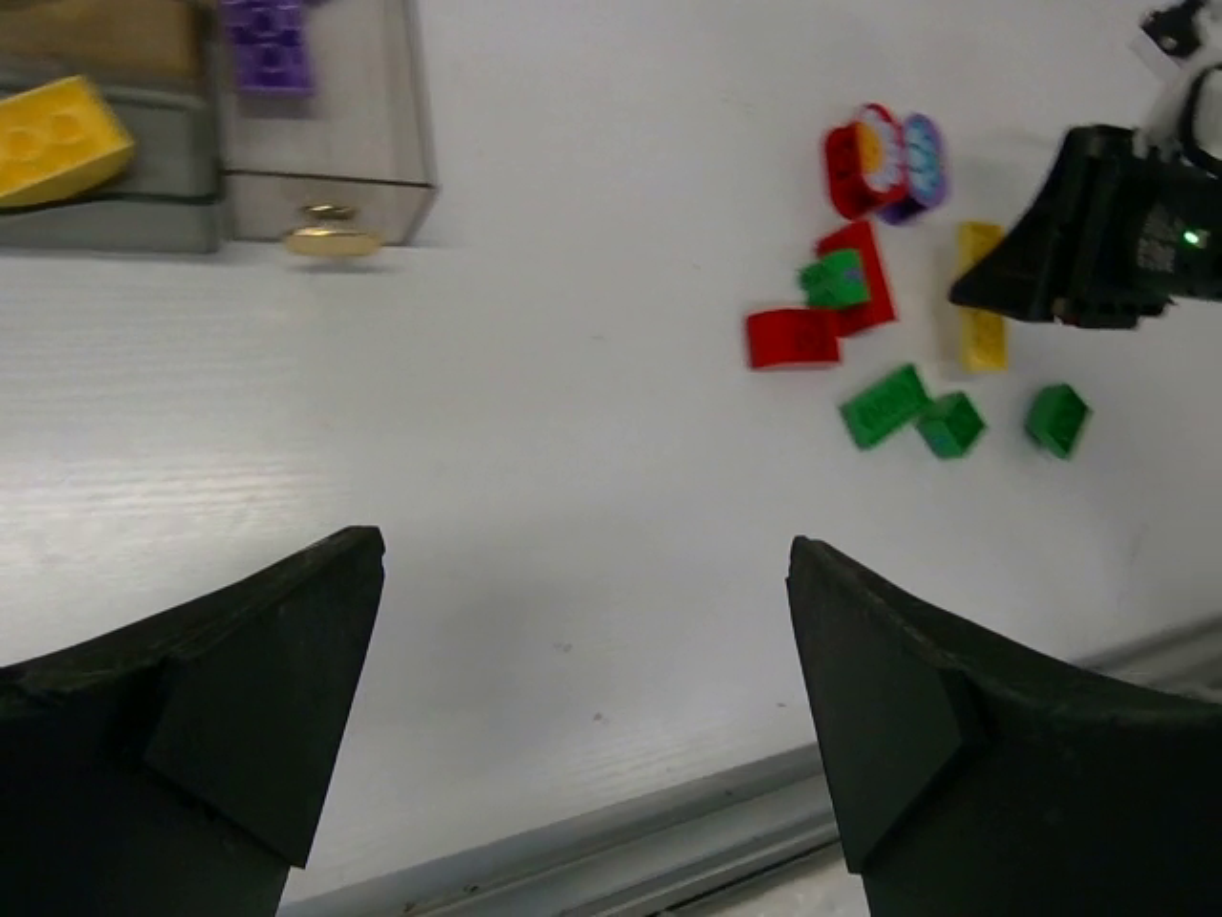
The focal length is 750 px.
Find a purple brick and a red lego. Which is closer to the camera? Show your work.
Purple brick: at (264, 29), depth ≈ 31.9 cm
Red lego: at (787, 339), depth ≈ 42.4 cm
Compare the depths: 31.9 < 42.4
Answer: purple brick
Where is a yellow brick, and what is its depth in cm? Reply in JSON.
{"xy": [65, 144], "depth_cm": 28.1}
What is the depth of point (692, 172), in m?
0.43
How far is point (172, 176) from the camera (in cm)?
31.8
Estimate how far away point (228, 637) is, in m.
0.09
